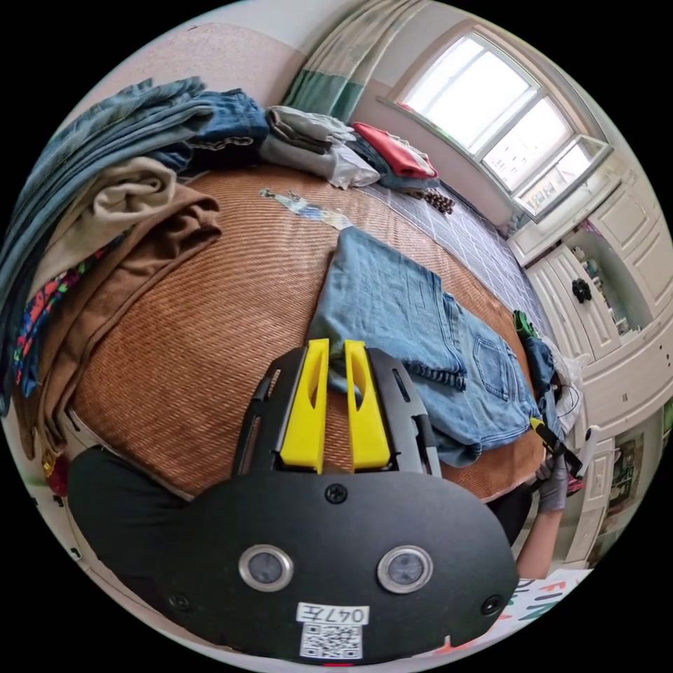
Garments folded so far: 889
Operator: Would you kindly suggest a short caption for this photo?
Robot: Gripper folding laundry indoors
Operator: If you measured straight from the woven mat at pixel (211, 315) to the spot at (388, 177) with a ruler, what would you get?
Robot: 108.2 cm
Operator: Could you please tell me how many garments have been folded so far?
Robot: So far, 889 garments have been folded.
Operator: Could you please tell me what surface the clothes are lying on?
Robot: They are lying on a brown woven mat.
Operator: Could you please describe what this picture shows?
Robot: A black gripper with yellow fingers is held over a pair of blue jeans, with piles of clothes around it and a bright window behind.
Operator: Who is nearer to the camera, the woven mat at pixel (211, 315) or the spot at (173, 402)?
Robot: the spot at (173, 402)
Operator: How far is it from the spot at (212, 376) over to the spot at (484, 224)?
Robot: 383.4 cm
